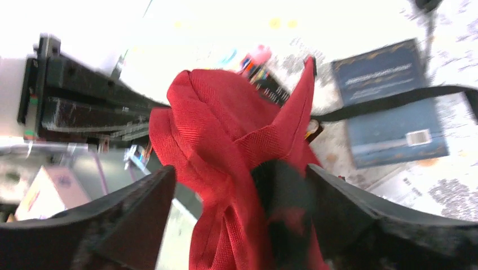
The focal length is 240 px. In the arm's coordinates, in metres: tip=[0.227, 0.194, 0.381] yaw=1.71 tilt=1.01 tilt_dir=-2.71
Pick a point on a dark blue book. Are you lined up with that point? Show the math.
Dark blue book: pixel (395, 136)
Going straight down, the gripper lands at: (240, 167)
Error right in the picture ~ 0.126 m
Error up in the picture ~ 0.038 m
Picture right, in the arm's axes = (cos(yaw), sin(yaw)) = (cos(1.71), sin(1.71)) = (-0.139, 0.990)
Picture up, in the arm's axes = (-sin(yaw), cos(yaw)) = (-0.990, -0.139)
Move = error right * picture right + error up * picture up = 0.126 * (-0.139, 0.990) + 0.038 * (-0.990, -0.139) = (-0.055, 0.119) m
New position = tip + move = (0.227, 0.194) + (-0.055, 0.119) = (0.172, 0.313) m
Distance to move = sqrt((-0.055)**2 + 0.119**2) = 0.131 m
Lined up (within 0.02 m)? 0.131 >= 0.02, so no
